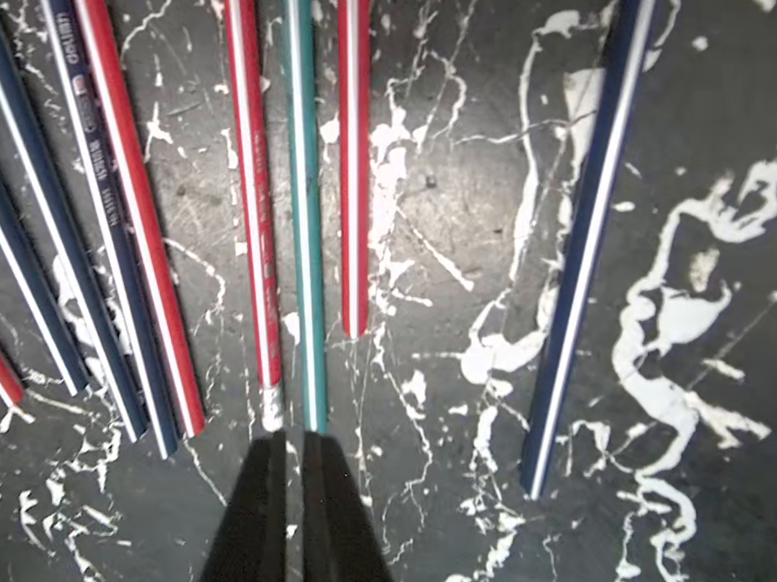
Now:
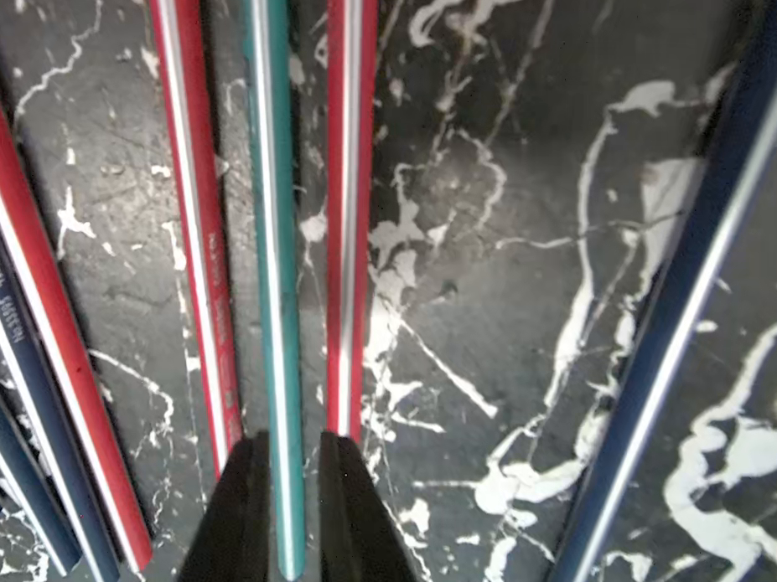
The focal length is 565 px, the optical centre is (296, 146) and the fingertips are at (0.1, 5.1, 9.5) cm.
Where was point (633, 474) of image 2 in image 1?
[583, 343]
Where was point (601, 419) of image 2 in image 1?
[554, 292]
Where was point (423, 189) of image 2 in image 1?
[408, 98]
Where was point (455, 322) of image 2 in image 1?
[436, 208]
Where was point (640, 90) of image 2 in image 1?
[556, 18]
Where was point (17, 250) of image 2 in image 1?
[118, 151]
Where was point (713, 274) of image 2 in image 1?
[618, 160]
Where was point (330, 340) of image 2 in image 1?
[343, 224]
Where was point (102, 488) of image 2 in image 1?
[169, 361]
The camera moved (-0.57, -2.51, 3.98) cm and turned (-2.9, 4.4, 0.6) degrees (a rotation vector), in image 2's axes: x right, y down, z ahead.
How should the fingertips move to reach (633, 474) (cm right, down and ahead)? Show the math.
In image 1: (583, 343)
Lens distortion: small
With the camera's turn undone = (583, 343) rotated by (2.9, -4.4, -0.6) degrees = (528, 303)
Shift in y = 303 - 474 = -171 px
Pixels from centre = 303 - 146 = 157 px
Depth = (focal length · move down - pixels from centre · move ahead) / shift = (565 · (-2.51) - 157 · 3.98) / (-171) = (-1418.15 - 624.86) / (-171) = -2043.01 / (-171) = 11.9 cm
Right of the camera ≈ 7.1 cm
Down from the camera ≈ 6.5 cm
Offset = (right, down, depth) - fingertips = (7.1, 6.5, 11.9) - (0.1, 5.1, 9.5) = (7.0, 1.4, 2.4) cm
Between the fingers? no
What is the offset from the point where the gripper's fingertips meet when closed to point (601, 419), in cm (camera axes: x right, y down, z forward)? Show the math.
In image 1: (554, 292)
Lens distortion: small
With the camera's turn undone = (554, 292) rotated by (2.9, -4.4, -0.6) degrees = (502, 255)
Shift in y = 255 - 419 = -164 px
Pixels from centre = 255 - 146 = 109 px
Depth = (focal length · move down - pixels from centre · move ahead) / shift = (565 · (-2.51) - 109 · 3.98) / (-164) = (-1418.15 - 433.82) / (-164) = -1851.97 / (-164) = 11.3 cm
Right of the camera ≈ 6.1 cm
Down from the camera ≈ 5.1 cm
Offset = (right, down, depth) - fingertips = (6.1, 5.1, 11.3) - (0.1, 5.1, 9.5) = (6.0, 0.0, 1.8) cm
Between the fingers? no
